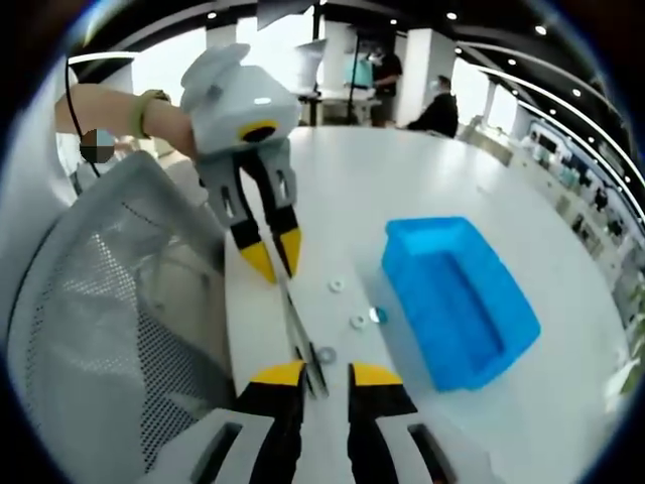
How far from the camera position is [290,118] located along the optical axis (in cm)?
11.5

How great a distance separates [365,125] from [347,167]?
216.9cm

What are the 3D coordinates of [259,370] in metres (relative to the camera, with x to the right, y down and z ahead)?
(-0.054, 0.093, 0.152)

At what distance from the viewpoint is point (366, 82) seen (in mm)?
1333

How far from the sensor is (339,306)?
199 millimetres

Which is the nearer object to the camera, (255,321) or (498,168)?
(255,321)

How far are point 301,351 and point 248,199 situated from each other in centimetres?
24.9

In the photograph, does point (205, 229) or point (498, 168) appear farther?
point (498, 168)

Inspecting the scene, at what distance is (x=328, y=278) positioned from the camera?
0.721 ft

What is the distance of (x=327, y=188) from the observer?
342 millimetres

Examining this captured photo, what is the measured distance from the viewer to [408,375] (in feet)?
0.502

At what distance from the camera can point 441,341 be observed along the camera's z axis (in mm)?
137

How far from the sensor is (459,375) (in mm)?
114

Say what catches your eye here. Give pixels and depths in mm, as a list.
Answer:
- washers (358, 321): 188 mm
- container (459, 296): 206 mm
- tweezers (299, 327): 182 mm

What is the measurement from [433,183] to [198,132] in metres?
0.444

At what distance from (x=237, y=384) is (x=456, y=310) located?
225 millimetres

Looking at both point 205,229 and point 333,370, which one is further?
point 205,229

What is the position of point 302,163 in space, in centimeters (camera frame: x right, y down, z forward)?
(-4.6, -19.2, 40.9)
